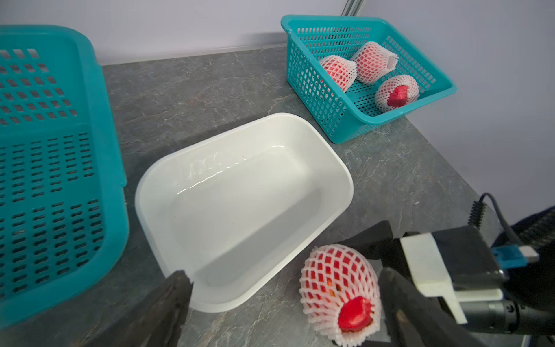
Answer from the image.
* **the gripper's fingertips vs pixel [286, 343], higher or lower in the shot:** Higher
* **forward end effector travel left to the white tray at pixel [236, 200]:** 171 mm
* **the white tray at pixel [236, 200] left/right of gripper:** Left
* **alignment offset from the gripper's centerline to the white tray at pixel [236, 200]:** 63 mm to the left, then 74 mm down
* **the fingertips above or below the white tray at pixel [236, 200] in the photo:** Below
